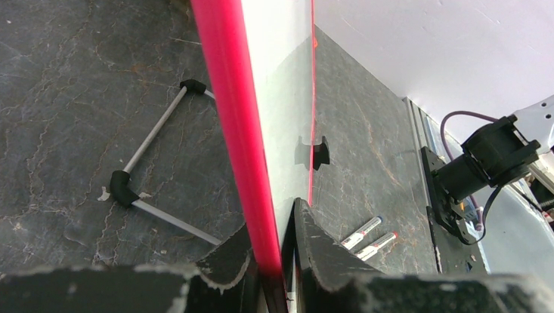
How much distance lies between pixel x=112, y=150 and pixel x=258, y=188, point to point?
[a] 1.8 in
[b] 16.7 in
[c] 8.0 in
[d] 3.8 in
c
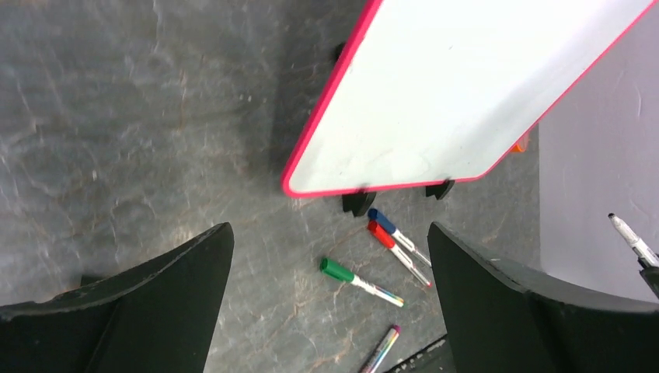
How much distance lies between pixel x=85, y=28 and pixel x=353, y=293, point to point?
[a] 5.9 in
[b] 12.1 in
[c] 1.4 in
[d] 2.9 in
b
